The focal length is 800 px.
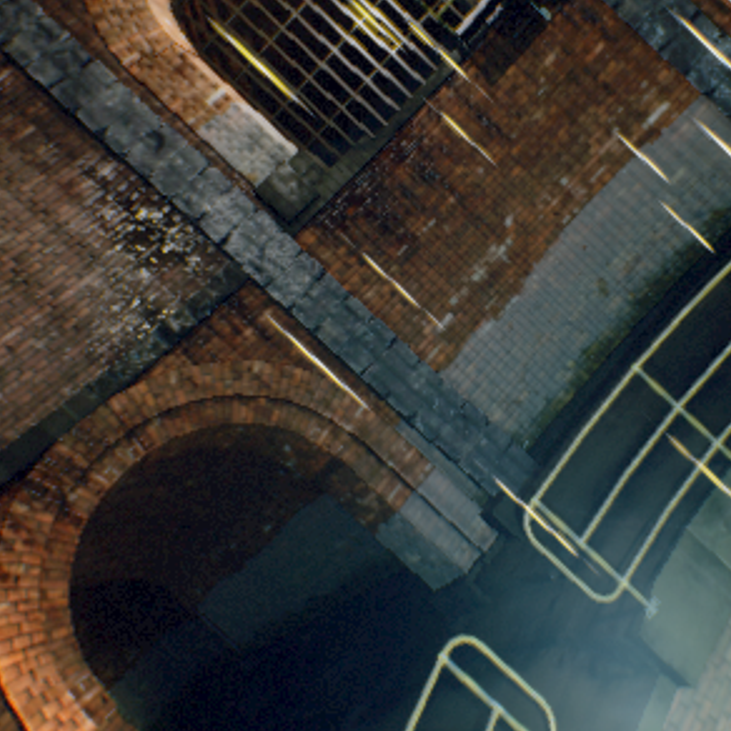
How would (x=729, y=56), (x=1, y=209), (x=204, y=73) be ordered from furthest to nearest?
(x=204, y=73) → (x=1, y=209) → (x=729, y=56)

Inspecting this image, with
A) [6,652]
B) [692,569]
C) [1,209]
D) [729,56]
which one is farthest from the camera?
[1,209]

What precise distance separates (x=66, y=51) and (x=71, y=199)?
1.85m

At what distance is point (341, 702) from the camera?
41.5 ft

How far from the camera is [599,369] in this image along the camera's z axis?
10.0 meters

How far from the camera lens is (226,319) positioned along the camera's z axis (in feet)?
32.3

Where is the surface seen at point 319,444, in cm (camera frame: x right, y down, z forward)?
(-47, 86, 974)

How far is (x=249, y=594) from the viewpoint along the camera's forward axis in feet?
54.9

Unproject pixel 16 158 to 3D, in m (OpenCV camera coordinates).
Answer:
(-3.96, -2.47, 9.77)

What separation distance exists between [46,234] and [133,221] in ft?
3.04

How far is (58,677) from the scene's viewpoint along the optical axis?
307 inches

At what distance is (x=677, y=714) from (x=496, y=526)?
3350 millimetres

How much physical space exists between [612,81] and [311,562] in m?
9.02

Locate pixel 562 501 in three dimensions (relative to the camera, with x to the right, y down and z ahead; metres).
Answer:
(2.32, 1.53, 9.28)

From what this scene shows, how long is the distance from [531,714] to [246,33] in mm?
14058

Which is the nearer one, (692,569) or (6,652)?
(692,569)

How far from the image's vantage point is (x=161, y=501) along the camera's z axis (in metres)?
14.5

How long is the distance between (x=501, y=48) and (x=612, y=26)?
4.61 feet

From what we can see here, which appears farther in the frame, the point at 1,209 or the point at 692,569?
the point at 1,209

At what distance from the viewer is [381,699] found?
1123 centimetres

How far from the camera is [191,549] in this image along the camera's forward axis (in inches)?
653

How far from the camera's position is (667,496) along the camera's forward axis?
24.2ft

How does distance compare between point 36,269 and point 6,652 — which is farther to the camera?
point 36,269
